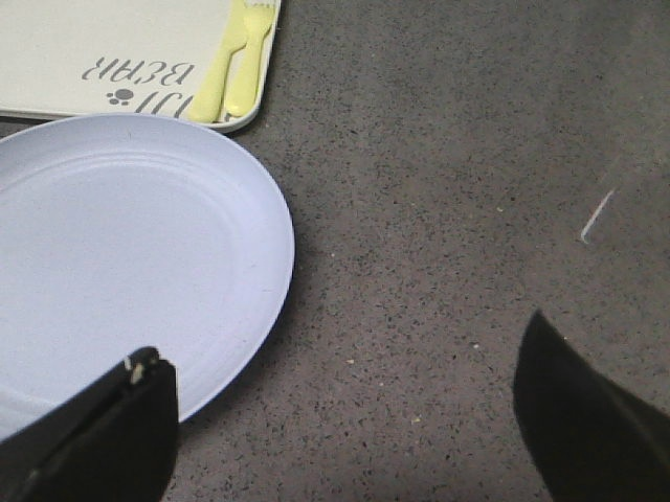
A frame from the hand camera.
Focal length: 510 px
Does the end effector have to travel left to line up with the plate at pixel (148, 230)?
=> yes
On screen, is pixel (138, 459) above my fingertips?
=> no
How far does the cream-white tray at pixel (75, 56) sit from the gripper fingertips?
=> around 41.6cm
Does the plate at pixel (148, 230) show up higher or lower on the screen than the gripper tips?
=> higher
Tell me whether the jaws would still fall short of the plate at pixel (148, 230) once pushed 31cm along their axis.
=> no
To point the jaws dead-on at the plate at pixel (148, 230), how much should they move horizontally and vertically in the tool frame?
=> left 12.1cm, down 4.0cm
